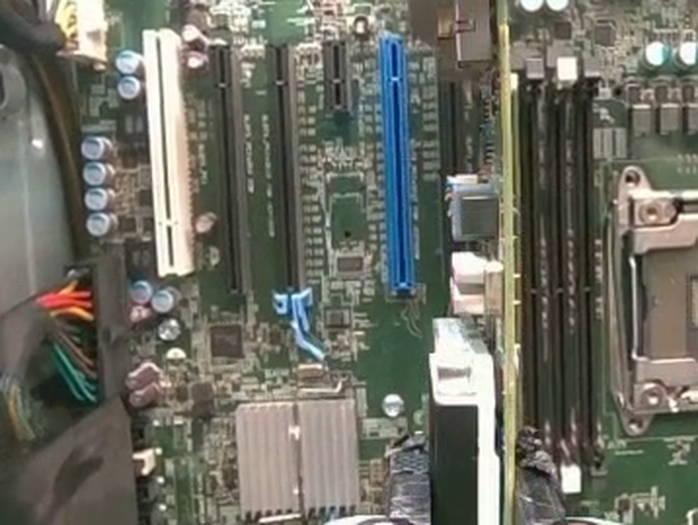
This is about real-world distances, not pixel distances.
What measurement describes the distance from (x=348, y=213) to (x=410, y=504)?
0.555 ft

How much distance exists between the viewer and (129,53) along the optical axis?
0.915 feet

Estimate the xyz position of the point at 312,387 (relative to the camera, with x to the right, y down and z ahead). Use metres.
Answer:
(-0.013, 0.047, 0.294)

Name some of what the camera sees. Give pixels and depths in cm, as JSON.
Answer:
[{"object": "gpu", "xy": [465, 442], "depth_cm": 12.5}]

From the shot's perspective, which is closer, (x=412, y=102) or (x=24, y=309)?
(x=24, y=309)

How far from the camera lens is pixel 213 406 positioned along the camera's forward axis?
29.8 centimetres

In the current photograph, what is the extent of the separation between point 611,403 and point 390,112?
0.138m

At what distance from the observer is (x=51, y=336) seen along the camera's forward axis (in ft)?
0.821

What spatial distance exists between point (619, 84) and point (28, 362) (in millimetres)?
219

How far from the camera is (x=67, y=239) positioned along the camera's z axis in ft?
0.961

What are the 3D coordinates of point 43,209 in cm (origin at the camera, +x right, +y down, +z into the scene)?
(-10.5, -1.9, 27.7)

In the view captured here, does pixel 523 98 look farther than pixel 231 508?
No

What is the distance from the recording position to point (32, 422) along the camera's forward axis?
233 mm

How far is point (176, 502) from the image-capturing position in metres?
0.305

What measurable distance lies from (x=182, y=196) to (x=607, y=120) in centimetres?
15.8

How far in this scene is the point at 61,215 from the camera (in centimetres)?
28.9

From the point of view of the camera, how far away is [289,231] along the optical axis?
287 mm

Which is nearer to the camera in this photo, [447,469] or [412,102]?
[447,469]
